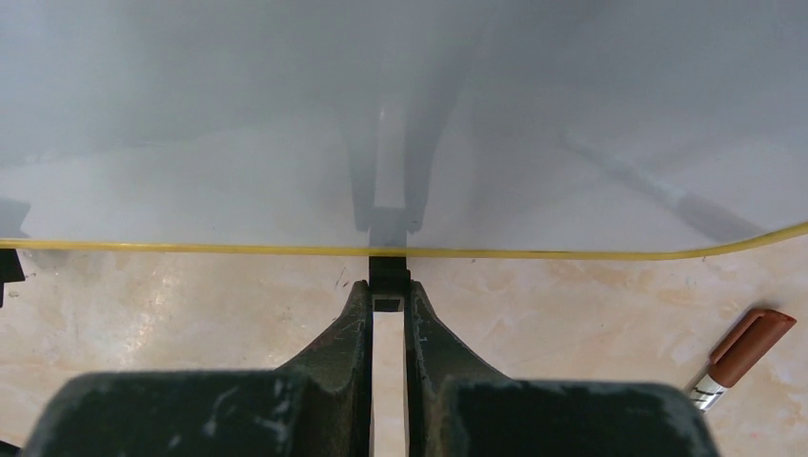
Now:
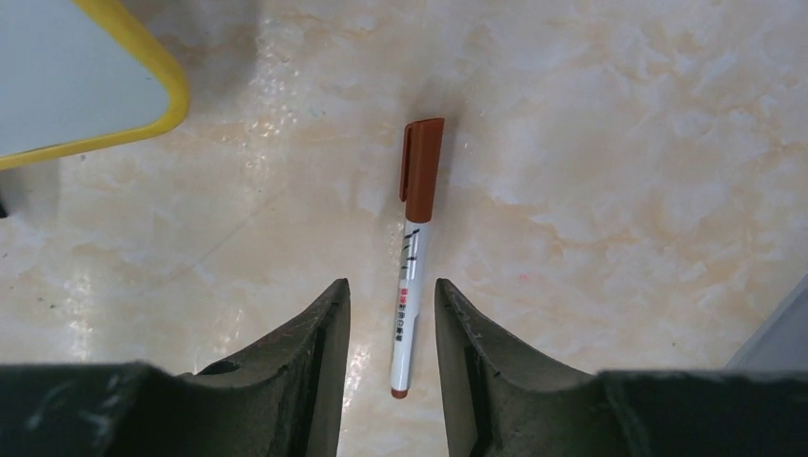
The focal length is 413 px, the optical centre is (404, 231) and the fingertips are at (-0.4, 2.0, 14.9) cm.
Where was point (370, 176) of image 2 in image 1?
[694, 336]
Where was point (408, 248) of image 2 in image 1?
[699, 402]
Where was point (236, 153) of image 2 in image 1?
[605, 293]
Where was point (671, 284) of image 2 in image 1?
out of view
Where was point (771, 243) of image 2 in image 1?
out of view
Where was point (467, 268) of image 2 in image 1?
[716, 418]
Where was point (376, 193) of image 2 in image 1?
[690, 350]
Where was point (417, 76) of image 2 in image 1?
[779, 277]
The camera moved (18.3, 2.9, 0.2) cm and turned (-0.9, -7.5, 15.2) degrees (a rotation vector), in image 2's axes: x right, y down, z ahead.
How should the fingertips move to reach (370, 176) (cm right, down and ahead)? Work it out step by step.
Same point in image 1: (694, 336)
Lens distortion: small
Without the rotation = (694, 336) rotated by (0.9, 7.5, -15.2) degrees = (802, 245)
Disparity in x = 802 − 370 = 432 px
Pixels from centre = 802 − 404 = 398 px
Depth = (focal length × move right − pixels from centre × move ahead) / disparity = (413 × 18.3 − 398 × 0.2) / 432 = (7557.9 − 79.6) / 432 = 7478.3 / 432 = 17.3 cm
Right of the camera = (x − centre x) × depth / focal length = (370 − 404) × 17.3 / 413 = -1.4 cm
Down from the camera = (y − centre y) × depth / focal length = (176 − 231) × 17.3 / 413 = -2.3 cm
From the fingertips = (right, down, depth) − fingertips = (-1.4, -2.3, 17.3) − (-0.4, 2.0, 14.9) = (-1.0, -4.3, 2.4) cm
If I closed now, would that point be between the fingertips? no
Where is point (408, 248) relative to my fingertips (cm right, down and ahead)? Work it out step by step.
Same point in image 1: (699, 402)
Lens distortion: small
Without the rotation = (699, 402) rotated by (0.9, 7.5, -15.2) degrees = (827, 314)
Disparity in x = 827 − 408 = 419 px
Pixels from centre = 827 − 404 = 423 px
Depth = (focal length × move right − pixels from centre × move ahead) / disparity = (413 × 18.3 − 423 × 0.2) / 419 = (7557.9 − 84.6) / 419 = 7473.3 / 419 = 17.8 cm
Right of the camera = (x − centre x) × depth / focal length = (408 − 404) × 17.8 / 413 = 0.2 cm
Down from the camera = (y − centre y) × depth / focal length = (248 − 231) × 17.8 / 413 = 0.7 cm
From the fingertips = (right, down, depth) − fingertips = (0.2, 0.7, 17.8) − (-0.4, 2.0, 14.9) = (0.6, -1.3, 2.9) cm
If I closed now, would that point be between the fingertips? no
